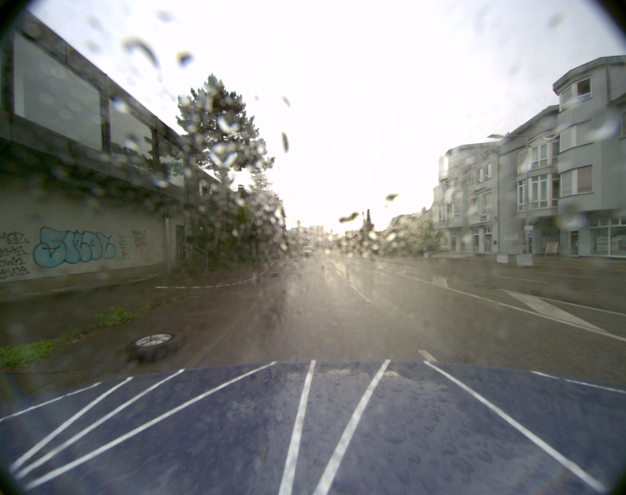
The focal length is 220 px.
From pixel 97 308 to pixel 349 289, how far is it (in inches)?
305

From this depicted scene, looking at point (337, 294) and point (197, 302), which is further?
point (337, 294)

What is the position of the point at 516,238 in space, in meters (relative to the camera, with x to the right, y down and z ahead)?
(17.11, -0.93, 18.56)

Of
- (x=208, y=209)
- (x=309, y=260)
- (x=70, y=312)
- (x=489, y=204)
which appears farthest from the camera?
(x=309, y=260)

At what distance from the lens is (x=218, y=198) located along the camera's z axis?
16.4 m

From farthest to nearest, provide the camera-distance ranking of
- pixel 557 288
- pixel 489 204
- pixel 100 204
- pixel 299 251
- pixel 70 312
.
1. pixel 299 251
2. pixel 489 204
3. pixel 100 204
4. pixel 557 288
5. pixel 70 312

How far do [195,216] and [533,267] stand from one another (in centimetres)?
2171

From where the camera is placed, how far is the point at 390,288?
8928 millimetres

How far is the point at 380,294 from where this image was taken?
26.1 feet

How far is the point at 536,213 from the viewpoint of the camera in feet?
53.7

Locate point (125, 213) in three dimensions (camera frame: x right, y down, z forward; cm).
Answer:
(-841, -164, 981)

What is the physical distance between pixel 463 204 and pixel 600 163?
1130cm

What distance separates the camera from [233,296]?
25.6 ft

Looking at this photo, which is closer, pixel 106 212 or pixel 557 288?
pixel 557 288

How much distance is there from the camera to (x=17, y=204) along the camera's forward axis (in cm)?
623

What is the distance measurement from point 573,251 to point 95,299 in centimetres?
2812

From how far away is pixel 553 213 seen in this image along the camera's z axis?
51.7ft

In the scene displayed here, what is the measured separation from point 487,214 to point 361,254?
3624 cm

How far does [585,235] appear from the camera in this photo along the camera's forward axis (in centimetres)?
1514

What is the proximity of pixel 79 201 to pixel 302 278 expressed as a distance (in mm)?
9690

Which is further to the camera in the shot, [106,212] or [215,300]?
[106,212]

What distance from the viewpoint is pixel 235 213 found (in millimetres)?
16369

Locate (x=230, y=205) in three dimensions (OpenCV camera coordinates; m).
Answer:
(-6.29, -3.37, 16.51)
